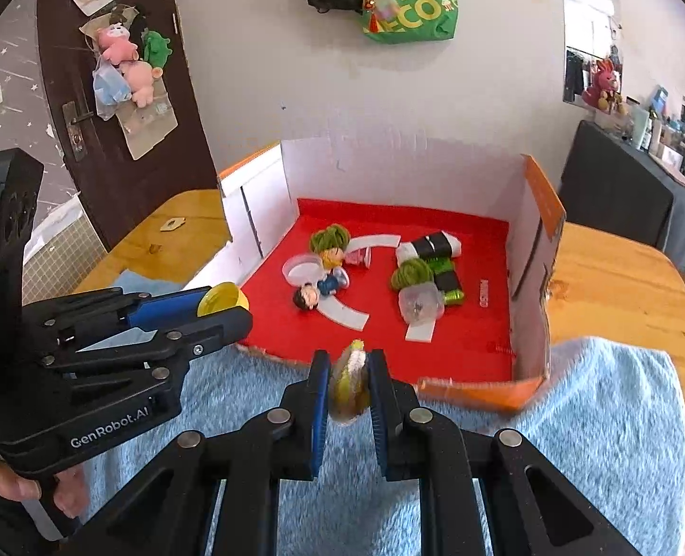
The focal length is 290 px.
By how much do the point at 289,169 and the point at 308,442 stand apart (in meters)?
0.324

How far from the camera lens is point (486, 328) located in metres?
0.213

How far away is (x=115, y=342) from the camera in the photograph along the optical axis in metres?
0.242

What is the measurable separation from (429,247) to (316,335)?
13.2cm

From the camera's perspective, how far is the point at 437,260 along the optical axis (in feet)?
0.897

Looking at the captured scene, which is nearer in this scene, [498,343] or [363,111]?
[498,343]

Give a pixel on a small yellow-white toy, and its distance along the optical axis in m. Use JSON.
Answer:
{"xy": [350, 385], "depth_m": 0.099}

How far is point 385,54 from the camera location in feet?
2.948

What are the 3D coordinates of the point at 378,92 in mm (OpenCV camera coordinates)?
(143, -761, 1027)

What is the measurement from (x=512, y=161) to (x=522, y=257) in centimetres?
9.4

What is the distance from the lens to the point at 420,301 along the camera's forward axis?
0.230m

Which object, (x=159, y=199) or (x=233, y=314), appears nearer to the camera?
(x=233, y=314)

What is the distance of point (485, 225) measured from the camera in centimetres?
28.6

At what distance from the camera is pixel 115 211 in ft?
3.142

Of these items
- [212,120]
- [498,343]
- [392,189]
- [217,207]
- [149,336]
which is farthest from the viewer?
[212,120]

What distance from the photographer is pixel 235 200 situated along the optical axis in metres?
0.271

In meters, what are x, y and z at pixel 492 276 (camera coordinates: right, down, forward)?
(0.144, -0.002, 0.256)

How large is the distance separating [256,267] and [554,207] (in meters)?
0.286
